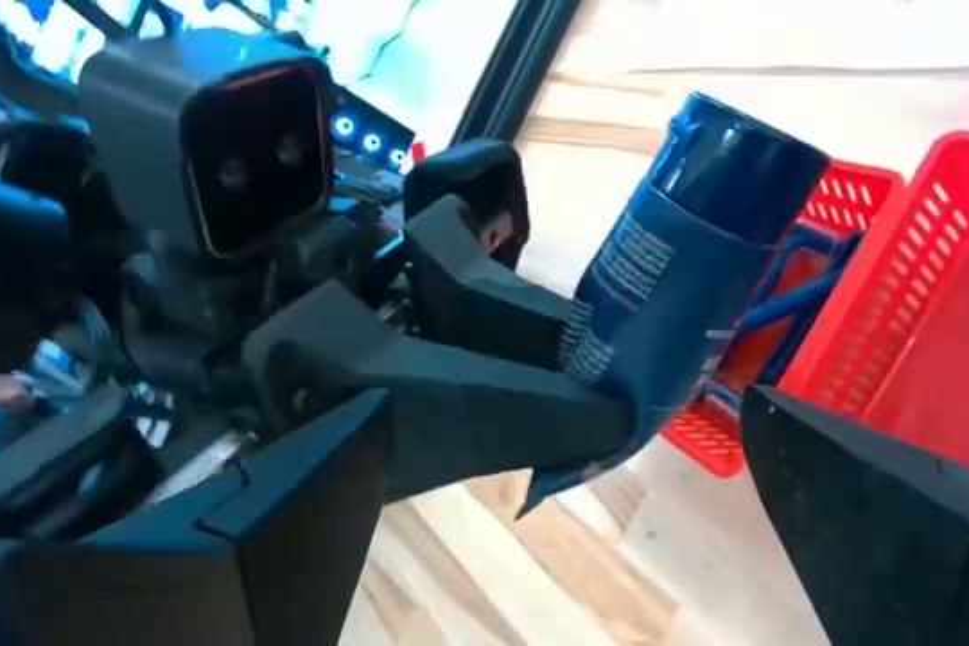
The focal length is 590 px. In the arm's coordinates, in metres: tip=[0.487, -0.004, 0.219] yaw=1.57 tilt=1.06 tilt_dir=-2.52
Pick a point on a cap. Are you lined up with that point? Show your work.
Cap: at (736, 171)
Going straight down, the gripper lands at: (631, 434)
Error right in the image ~ 0.038 m
Error up in the image ~ 0.034 m
Image right, in the arm's axes = (cos(yaw), sin(yaw)) = (cos(1.57), sin(1.57)) = (0.001, 1.000)
Image up, in the arm's axes = (-sin(yaw), cos(yaw)) = (-1.000, 0.001)
Move = error right * image right + error up * image up = 0.038 * (0.001, 1.000) + 0.034 * (-1.000, 0.001) = (-0.034, 0.038) m
Goal = tip + move = (0.487, -0.004) + (-0.034, 0.038) = (0.453, 0.034) m
Distance to move = sqrt((-0.034)**2 + 0.038**2) = 0.051 m
Lined up (within 0.02 m)? 0.051 >= 0.02, so no
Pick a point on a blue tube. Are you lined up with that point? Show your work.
Blue tube: at (684, 253)
Going straight down, the gripper lands at: (631, 434)
Error right in the image ~ 0.025 m
Error up in the image ~ 0.026 m
Image right, in the arm's axes = (cos(yaw), sin(yaw)) = (cos(1.57), sin(1.57)) = (0.001, 1.000)
Image up, in the arm's axes = (-sin(yaw), cos(yaw)) = (-1.000, 0.001)
Move = error right * image right + error up * image up = 0.025 * (0.001, 1.000) + 0.026 * (-1.000, 0.001) = (-0.026, 0.025) m
Goal = tip + move = (0.487, -0.004) + (-0.026, 0.025) = (0.461, 0.021) m
Distance to move = sqrt((-0.026)**2 + 0.025**2) = 0.036 m
Lined up (within 0.02 m)? 0.036 >= 0.02, so no
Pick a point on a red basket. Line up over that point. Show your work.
Red basket: at (951, 350)
Going straight down, the gripper lands at: (631, 434)
Error right in the image ~ 0.028 m
Error up in the image ~ 0.068 m
Image right, in the arm's axes = (cos(yaw), sin(yaw)) = (cos(1.57), sin(1.57)) = (0.001, 1.000)
Image up, in the arm's axes = (-sin(yaw), cos(yaw)) = (-1.000, 0.001)
Move = error right * image right + error up * image up = 0.028 * (0.001, 1.000) + 0.068 * (-1.000, 0.001) = (-0.068, 0.028) m
Goal = tip + move = (0.487, -0.004) + (-0.068, 0.028) = (0.419, 0.024) m
Distance to move = sqrt((-0.068)**2 + 0.028**2) = 0.074 m
Lined up to begin with (within 0.02 m)? 0.074 >= 0.02, so no
